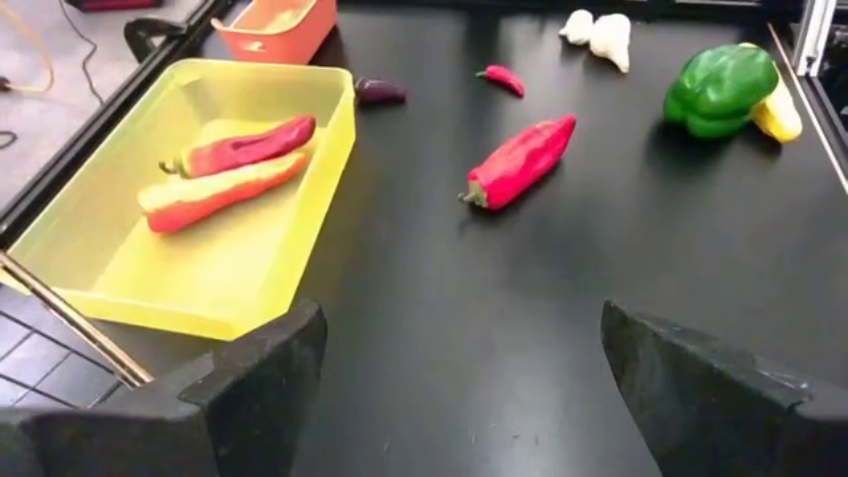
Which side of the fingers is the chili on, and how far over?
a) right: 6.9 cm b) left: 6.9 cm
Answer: a
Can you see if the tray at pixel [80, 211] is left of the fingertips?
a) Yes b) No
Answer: a
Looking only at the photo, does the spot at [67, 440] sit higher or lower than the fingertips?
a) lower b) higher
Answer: a
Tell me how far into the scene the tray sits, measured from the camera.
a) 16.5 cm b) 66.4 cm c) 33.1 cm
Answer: c
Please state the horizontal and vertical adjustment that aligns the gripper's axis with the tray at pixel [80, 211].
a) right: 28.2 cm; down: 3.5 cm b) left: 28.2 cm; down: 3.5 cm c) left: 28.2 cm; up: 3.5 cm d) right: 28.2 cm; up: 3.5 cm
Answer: b
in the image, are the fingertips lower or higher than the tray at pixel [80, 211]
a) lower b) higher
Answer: a
